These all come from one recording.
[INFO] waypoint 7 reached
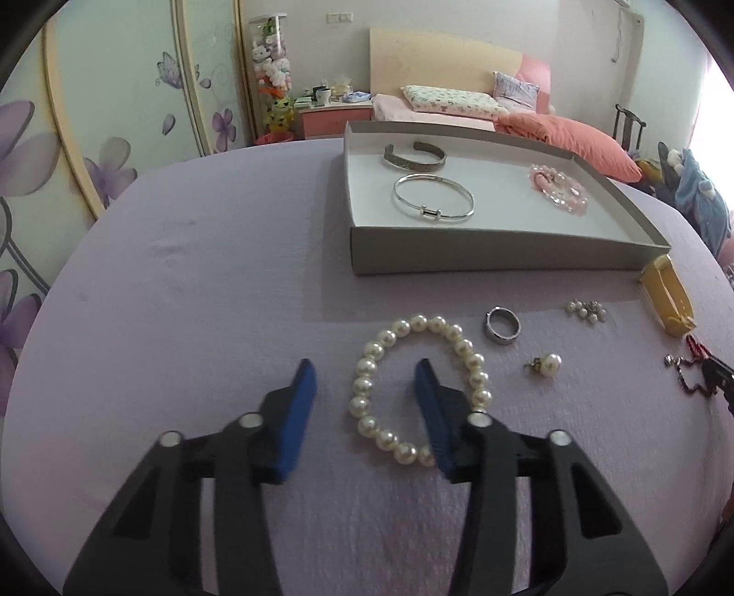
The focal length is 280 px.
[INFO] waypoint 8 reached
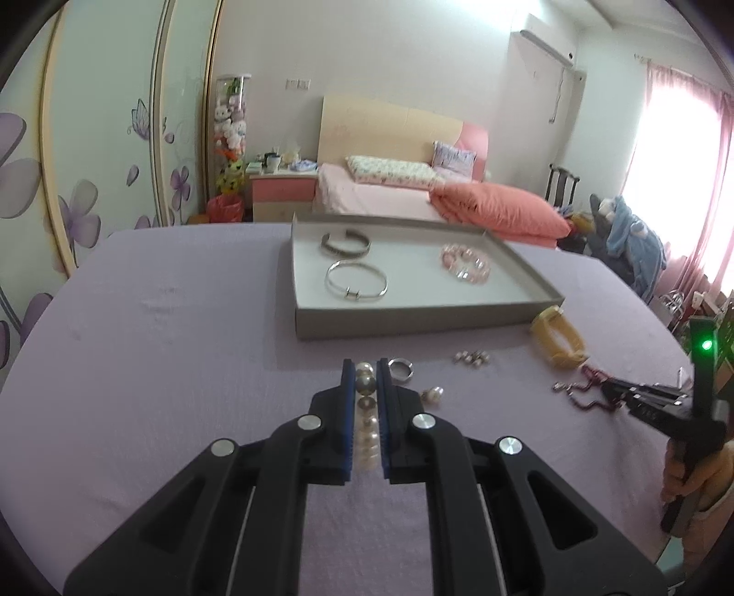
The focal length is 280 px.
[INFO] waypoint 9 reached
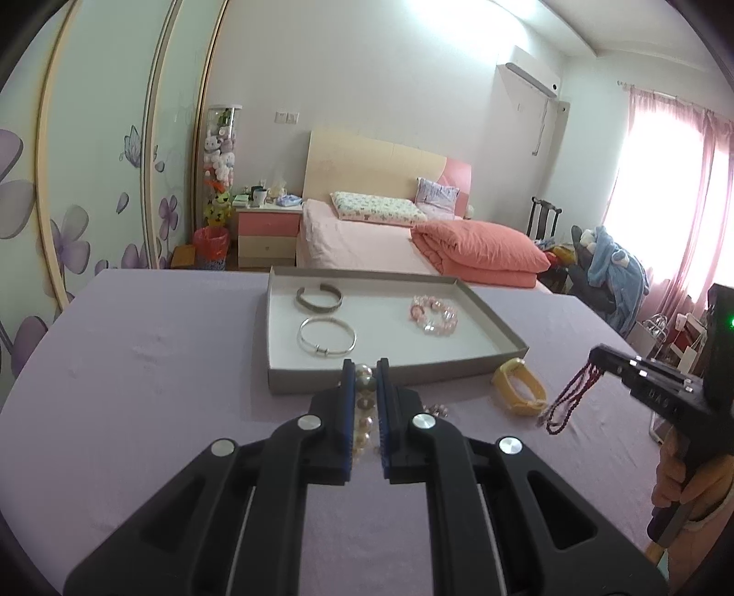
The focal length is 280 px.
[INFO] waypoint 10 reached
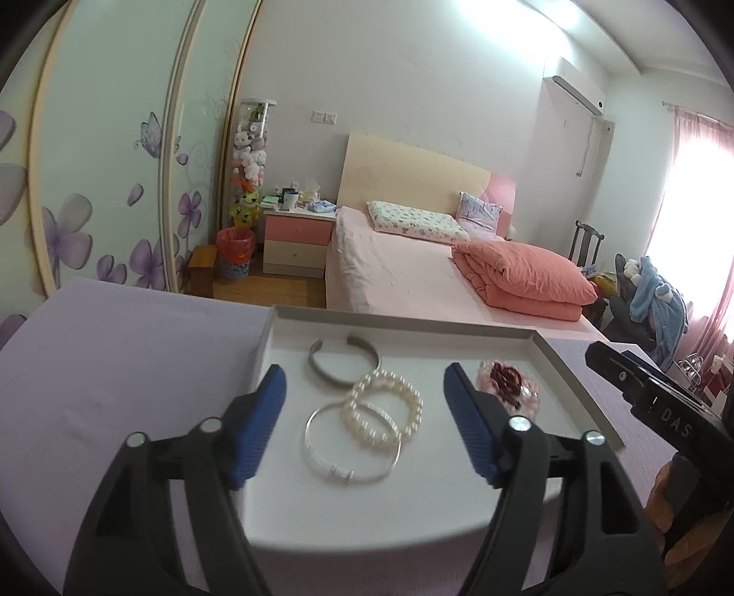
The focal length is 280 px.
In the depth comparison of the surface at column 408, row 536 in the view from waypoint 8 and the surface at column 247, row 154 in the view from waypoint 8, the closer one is the surface at column 408, row 536 in the view from waypoint 8.
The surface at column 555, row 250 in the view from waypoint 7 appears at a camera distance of 154 mm.
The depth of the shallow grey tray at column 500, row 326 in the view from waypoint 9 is 392 mm.
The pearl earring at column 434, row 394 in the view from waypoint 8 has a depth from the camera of 203 mm.
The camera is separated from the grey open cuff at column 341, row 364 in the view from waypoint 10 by 254 mm.
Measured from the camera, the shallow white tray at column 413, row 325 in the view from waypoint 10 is 292 mm away.
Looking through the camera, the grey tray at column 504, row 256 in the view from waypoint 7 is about 158 mm away.
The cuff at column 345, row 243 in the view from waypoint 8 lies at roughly 384 mm from the camera.
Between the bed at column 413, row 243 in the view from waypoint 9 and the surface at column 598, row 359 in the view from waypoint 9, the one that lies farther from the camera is the bed at column 413, row 243 in the view from waypoint 9.
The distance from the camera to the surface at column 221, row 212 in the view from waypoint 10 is 1862 mm.
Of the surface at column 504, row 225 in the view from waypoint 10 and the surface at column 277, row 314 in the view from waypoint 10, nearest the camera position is the surface at column 277, row 314 in the view from waypoint 10.
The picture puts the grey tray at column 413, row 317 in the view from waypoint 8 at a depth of 247 mm.
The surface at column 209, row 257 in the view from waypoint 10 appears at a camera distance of 1448 mm.
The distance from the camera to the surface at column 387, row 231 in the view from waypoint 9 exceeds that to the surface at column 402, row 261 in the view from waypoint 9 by 347 mm.
